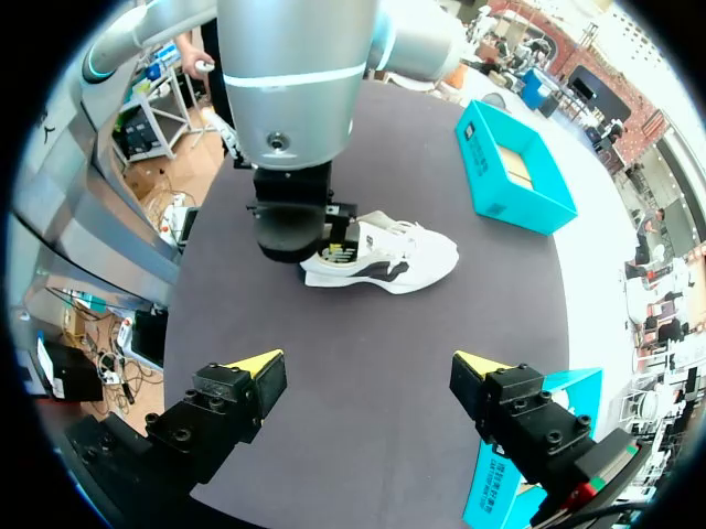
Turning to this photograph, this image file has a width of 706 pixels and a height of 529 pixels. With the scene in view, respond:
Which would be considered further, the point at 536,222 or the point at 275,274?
the point at 536,222

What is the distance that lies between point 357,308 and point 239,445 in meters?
0.35

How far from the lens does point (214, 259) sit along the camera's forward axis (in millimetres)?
379

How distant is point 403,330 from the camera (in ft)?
1.31

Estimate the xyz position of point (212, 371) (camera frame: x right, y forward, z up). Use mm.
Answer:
(-58, 66, -38)

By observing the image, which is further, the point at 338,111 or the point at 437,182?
the point at 437,182

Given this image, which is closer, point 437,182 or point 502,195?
point 502,195

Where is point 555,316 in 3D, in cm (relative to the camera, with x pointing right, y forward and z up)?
(50.6, 47.3, -12.5)

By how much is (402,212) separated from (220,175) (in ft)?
1.45

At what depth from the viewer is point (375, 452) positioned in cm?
31.7

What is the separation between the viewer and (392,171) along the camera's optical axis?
0.52 metres

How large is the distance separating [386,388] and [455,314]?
0.628 ft

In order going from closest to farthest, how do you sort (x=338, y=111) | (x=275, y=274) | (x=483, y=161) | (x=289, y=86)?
1. (x=289, y=86)
2. (x=338, y=111)
3. (x=275, y=274)
4. (x=483, y=161)

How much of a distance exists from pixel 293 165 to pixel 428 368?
38.1cm

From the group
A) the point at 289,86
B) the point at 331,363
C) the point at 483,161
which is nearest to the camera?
the point at 289,86

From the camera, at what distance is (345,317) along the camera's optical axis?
39.1 centimetres

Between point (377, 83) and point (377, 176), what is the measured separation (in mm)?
544

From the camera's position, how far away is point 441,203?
0.51 metres

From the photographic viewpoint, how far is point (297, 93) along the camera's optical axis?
9.3cm

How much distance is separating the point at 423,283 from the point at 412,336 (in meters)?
0.10

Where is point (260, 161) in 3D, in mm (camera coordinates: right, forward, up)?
(-75, 136, 76)

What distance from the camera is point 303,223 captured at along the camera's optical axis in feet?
0.67

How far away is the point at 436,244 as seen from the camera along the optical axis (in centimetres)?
38.5
